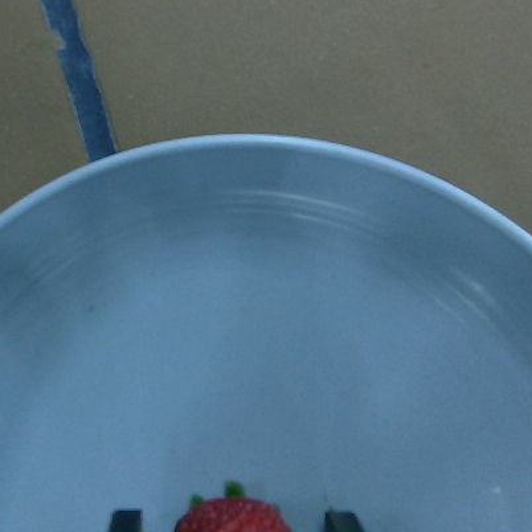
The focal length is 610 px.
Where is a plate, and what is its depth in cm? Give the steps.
Position in the image: (155, 293)
Edges: (215, 136), (215, 496)
Span in pixels = 496 - 136 = 360 px
Physical span ≈ 9.3 cm
Distance from the camera = focal length · physical span / span in pixels = 610 · 9.3 / 360 = 15.8 cm
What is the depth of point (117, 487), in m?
0.163
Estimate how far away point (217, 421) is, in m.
0.162
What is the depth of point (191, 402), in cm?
16.4
